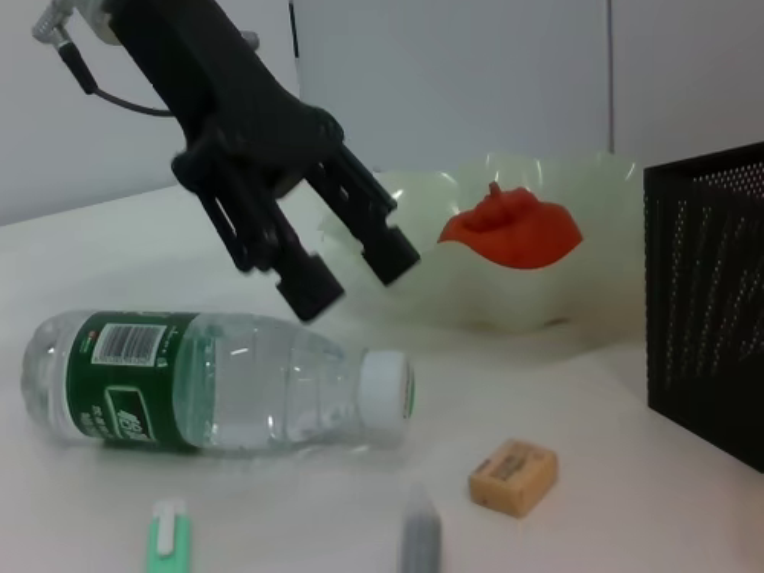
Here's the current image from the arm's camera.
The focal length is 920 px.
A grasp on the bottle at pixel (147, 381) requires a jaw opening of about 58 millimeters.
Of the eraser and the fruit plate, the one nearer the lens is the eraser.
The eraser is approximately 33 millimeters in width.
